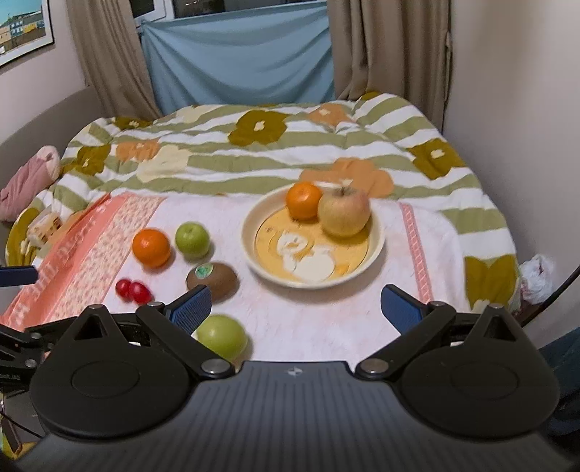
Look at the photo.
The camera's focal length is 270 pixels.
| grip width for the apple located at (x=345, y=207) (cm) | 7.1 |
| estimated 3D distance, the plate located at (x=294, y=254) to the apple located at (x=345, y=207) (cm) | 9.3 |
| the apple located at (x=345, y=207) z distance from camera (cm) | 34.4 |
